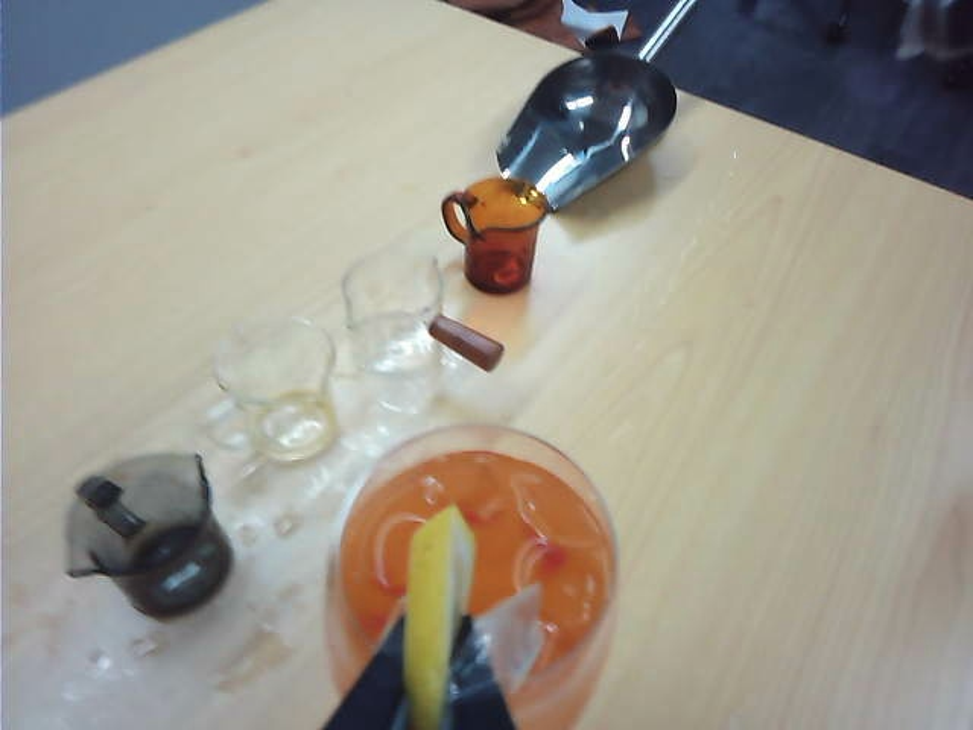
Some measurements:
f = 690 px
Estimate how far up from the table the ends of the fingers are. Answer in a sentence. The drop is 24.5 centimeters.
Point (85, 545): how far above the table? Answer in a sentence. It's 5.5 centimeters up.
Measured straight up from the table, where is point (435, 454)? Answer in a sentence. It's 18.7 centimeters up.
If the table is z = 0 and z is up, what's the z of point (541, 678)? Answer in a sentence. Its height is 19.1 centimeters.
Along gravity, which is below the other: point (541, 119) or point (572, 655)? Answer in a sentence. It's point (541, 119).
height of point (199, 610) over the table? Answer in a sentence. Its height is 0.0 centimeters.
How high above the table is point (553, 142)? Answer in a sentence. Its height is 1.7 centimeters.
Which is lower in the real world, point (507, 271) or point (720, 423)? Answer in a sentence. It's point (720, 423).
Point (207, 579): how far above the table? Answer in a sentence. Its height is 1.7 centimeters.
